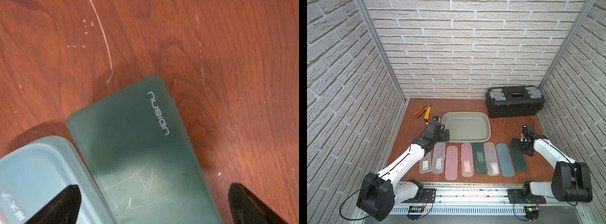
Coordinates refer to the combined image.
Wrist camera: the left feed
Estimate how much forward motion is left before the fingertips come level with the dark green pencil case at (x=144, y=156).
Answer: 1.0 centimeters.
